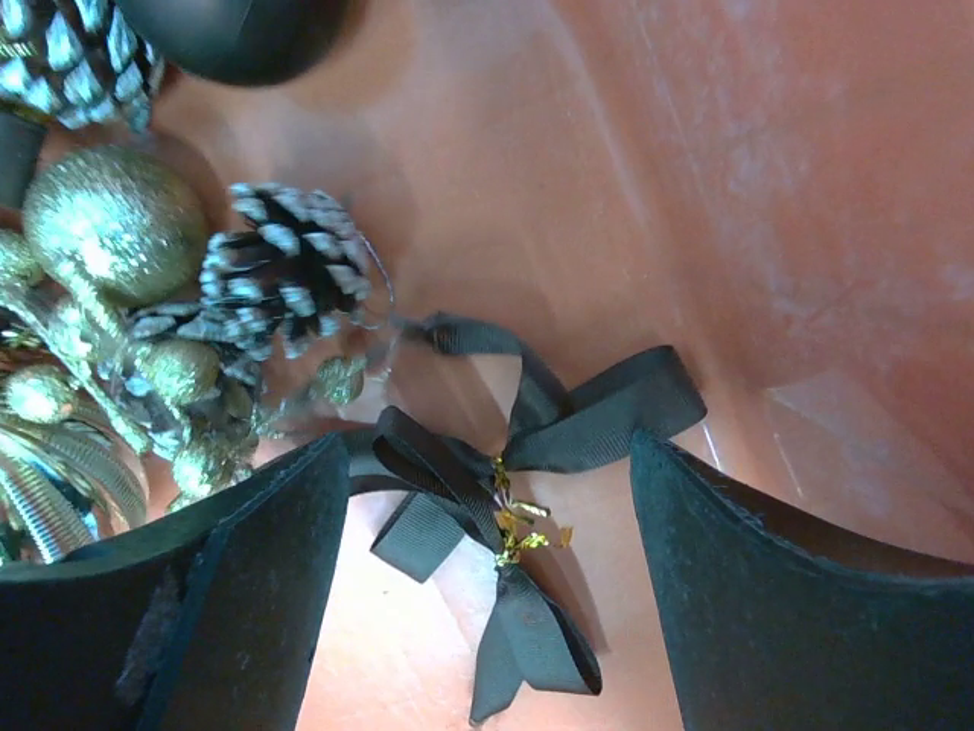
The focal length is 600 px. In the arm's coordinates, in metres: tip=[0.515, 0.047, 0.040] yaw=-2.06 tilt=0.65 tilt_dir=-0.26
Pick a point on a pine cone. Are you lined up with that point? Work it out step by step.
Pine cone: at (289, 274)
Where the gripper would land if lowered vertically: (501, 418)
Gap right in the image ≈ -0.046 m
Gap up in the image ≈ 0.044 m
Image right, in the arm's axes = (cos(yaw), sin(yaw)) = (cos(-2.06), sin(-2.06)) = (-0.470, -0.883)
Image up, in the arm's axes = (-sin(yaw), cos(yaw)) = (0.883, -0.470)
Move = gap right × image right + gap up × image up = -0.046 × (-0.470, -0.883) + 0.044 × (0.883, -0.470) = (0.060, 0.020) m
Goal = tip + move = (0.515, 0.047) + (0.060, 0.020) = (0.575, 0.067) m
Distance to move = √(0.060² + 0.020²) = 0.063 m
Lined up (within 0.02 m)? 0.063 ≥ 0.02, so no
